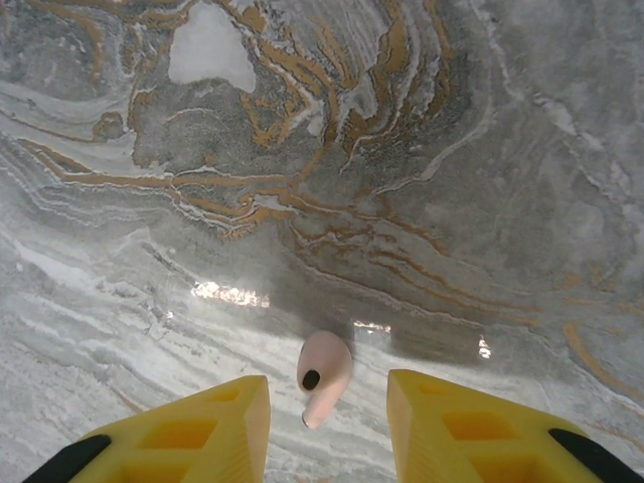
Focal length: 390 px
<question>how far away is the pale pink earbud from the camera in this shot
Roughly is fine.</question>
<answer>Around 10cm.</answer>
